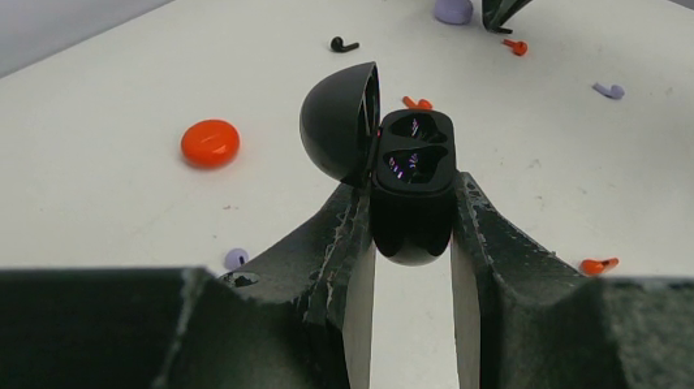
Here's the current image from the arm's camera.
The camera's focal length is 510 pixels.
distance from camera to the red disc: 441 millimeters.
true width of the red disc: 50 millimeters.
